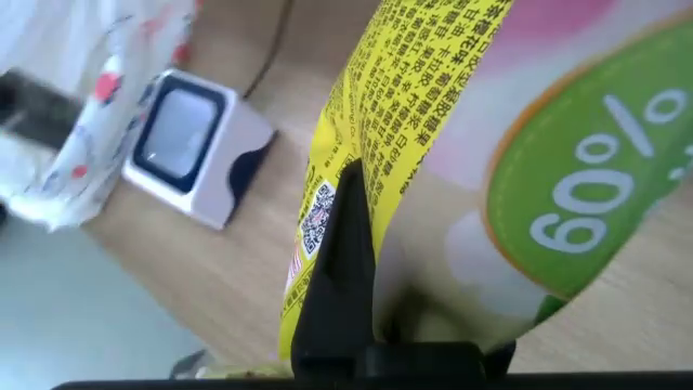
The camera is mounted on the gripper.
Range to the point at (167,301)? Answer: 32.6 centimetres
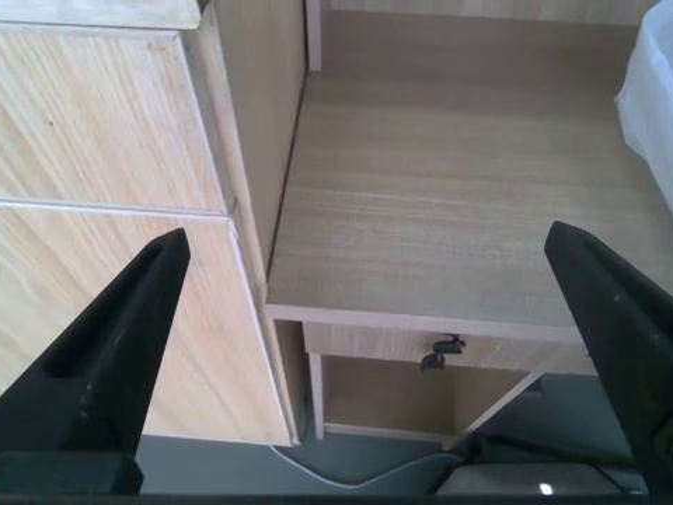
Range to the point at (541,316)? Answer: 39.8 centimetres
